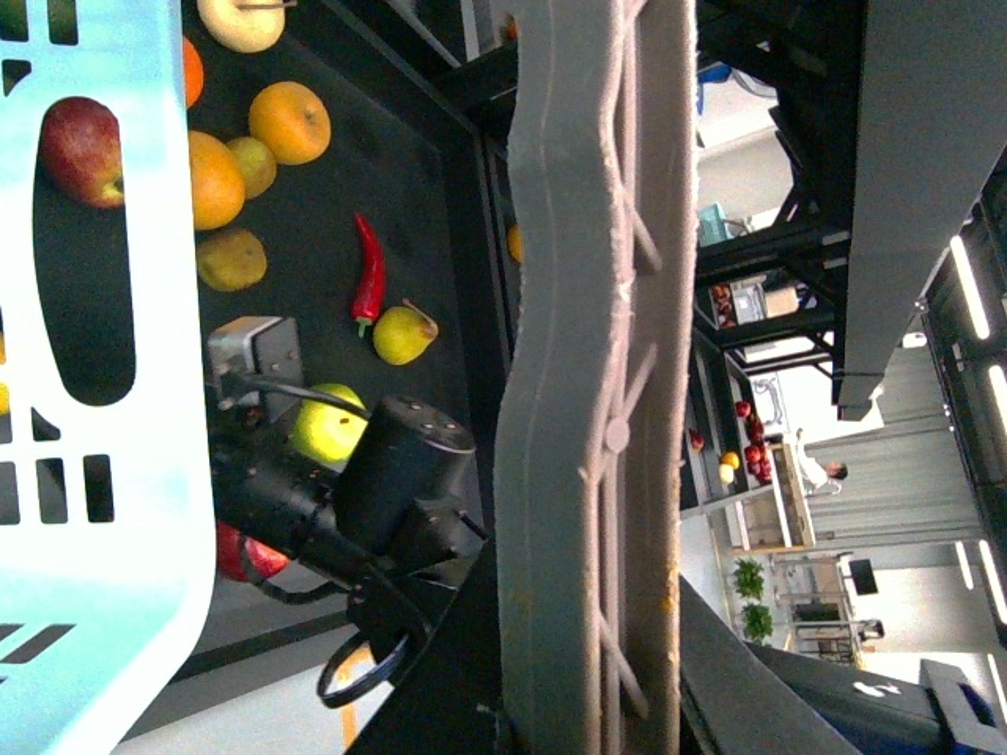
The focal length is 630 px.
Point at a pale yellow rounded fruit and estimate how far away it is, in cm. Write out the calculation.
Position in the image: (232, 263)
Edge pixels: (223, 229), (239, 290)
Size in the image = √((239 - 223)² + (290 - 229)²) = 63 px
True size ≈ 5.6 cm
Depth = focal length · true size / size in the image = 630 · 5.6 / 63 = 56.0 cm
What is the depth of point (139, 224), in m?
0.23
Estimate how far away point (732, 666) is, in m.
0.07
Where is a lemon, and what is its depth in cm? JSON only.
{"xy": [326, 433], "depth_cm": 59.1}
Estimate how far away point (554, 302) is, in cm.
6.8
